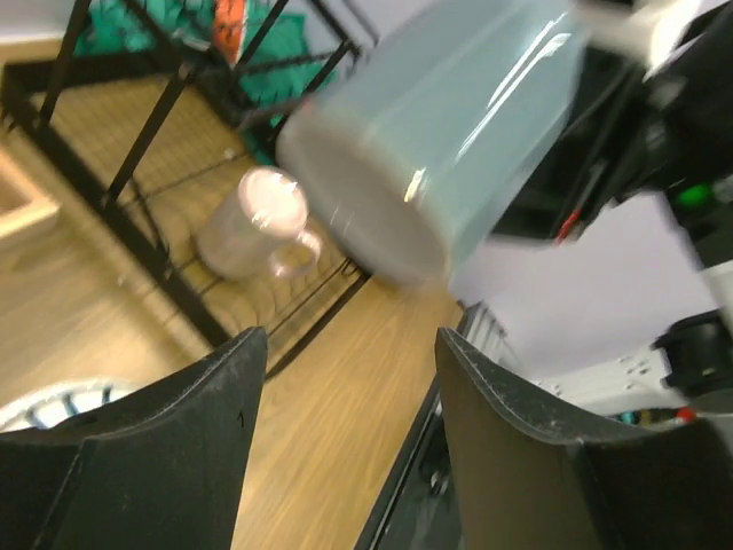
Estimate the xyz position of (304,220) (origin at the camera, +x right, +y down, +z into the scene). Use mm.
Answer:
(-73, -67, 503)

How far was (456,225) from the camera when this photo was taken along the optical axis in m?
0.138

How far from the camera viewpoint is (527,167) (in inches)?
6.48

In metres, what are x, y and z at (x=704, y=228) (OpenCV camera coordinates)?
(0.217, -0.034, 0.287)

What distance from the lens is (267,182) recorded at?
48.7 centimetres

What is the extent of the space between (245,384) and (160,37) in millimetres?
333

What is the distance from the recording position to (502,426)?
0.076m

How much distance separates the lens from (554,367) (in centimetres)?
95.3

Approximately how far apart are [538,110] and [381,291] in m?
0.610

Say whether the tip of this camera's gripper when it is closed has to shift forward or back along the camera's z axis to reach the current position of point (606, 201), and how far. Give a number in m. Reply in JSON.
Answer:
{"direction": "forward", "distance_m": 0.093}

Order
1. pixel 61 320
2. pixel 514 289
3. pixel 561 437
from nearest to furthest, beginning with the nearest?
pixel 561 437 < pixel 61 320 < pixel 514 289

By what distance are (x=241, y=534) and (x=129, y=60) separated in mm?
582

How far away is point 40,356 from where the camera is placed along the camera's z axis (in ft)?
1.328

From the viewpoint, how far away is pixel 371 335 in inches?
27.59

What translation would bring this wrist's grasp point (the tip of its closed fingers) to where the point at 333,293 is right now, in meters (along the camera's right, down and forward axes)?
(-0.048, 0.002, 0.533)

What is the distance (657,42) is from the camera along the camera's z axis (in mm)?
213

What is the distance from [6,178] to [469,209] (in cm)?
45.2

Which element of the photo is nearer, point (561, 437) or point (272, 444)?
point (561, 437)

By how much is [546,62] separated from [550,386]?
35.30 inches

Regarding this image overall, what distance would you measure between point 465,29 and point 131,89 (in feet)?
1.946

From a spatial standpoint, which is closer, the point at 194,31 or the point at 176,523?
the point at 176,523

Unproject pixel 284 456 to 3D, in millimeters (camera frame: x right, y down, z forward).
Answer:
(-99, 205, 520)

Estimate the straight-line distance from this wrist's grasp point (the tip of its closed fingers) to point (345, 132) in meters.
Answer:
0.065

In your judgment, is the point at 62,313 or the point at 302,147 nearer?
the point at 302,147

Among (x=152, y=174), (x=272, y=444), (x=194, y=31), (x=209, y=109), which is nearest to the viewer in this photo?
(x=272, y=444)

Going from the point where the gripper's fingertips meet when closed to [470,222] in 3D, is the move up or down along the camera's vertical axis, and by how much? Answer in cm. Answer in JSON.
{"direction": "up", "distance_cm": 3.7}

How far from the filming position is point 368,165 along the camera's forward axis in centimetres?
13.8
